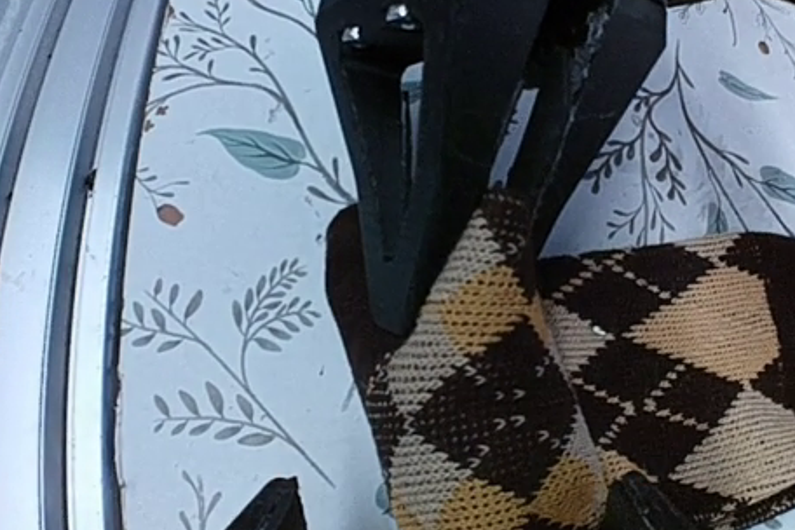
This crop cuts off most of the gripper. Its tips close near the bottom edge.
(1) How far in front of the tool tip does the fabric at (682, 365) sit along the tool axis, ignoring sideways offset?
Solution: 0.041 m
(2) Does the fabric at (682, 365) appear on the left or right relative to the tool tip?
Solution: right
